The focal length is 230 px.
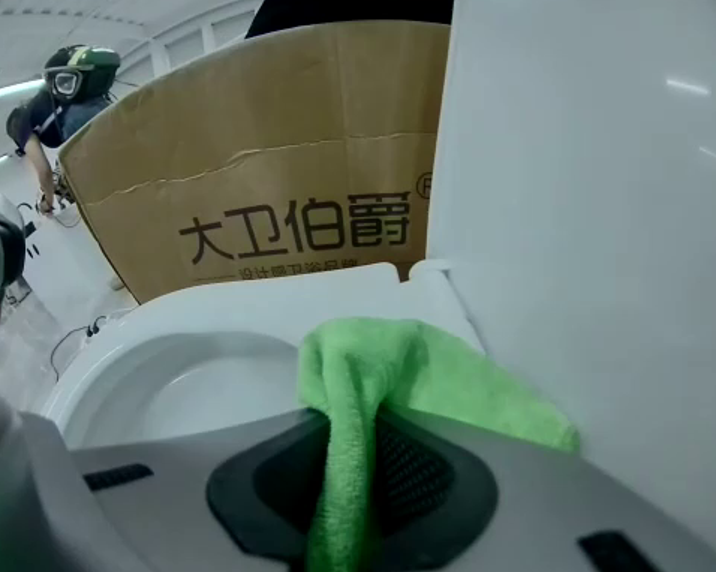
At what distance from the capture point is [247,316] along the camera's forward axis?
195 mm

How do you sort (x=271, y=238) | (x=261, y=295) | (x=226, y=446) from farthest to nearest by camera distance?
1. (x=271, y=238)
2. (x=261, y=295)
3. (x=226, y=446)

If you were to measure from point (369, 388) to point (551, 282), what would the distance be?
91 mm

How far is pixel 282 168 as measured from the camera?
24.7cm

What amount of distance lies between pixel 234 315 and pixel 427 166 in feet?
0.877

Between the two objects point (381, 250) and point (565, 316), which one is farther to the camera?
point (381, 250)

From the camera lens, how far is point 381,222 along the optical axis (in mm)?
294

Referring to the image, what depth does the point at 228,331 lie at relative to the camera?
18.9 centimetres

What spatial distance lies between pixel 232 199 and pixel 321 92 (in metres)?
0.170

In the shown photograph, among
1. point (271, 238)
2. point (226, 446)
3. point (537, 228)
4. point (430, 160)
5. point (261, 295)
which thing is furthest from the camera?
point (271, 238)

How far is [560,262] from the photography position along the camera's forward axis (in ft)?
0.219

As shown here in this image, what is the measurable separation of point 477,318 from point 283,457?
4.97 inches

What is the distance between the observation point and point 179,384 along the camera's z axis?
0.733 ft

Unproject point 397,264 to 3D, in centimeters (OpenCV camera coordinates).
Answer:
(5.9, -3.3, 33.3)

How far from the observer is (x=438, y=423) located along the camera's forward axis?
79 mm

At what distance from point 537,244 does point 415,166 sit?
8.32 inches

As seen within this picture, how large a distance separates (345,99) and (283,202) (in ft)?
0.464

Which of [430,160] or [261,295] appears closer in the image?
[261,295]

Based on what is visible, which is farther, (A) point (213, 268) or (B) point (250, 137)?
(A) point (213, 268)

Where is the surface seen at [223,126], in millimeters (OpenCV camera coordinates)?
(-152, -184, 207)

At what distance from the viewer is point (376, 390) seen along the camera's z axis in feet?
0.336

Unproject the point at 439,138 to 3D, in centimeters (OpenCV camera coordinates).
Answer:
(6.0, -10.9, 14.7)

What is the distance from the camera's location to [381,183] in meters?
0.263
